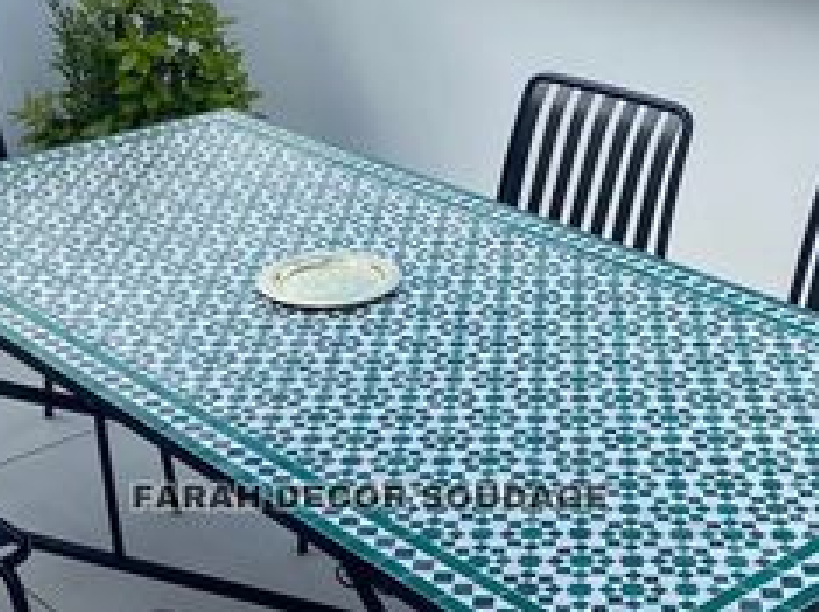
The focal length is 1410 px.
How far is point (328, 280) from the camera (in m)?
1.979
